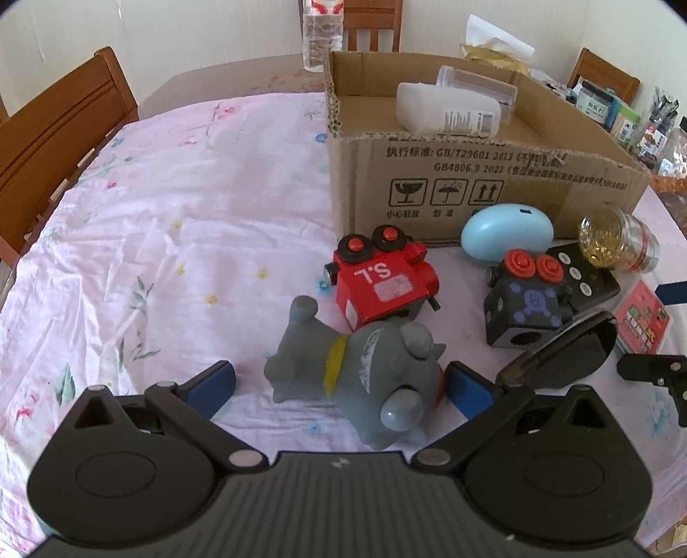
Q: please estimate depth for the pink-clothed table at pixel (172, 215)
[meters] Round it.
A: 0.21m
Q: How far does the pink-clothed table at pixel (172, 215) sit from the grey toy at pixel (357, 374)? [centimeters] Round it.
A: 19cm
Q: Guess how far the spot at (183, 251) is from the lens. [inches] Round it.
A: 8in
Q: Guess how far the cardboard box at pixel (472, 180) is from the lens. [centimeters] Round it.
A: 16cm
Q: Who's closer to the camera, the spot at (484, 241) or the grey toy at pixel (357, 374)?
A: The grey toy at pixel (357, 374)
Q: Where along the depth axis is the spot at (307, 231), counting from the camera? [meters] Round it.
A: 0.20m
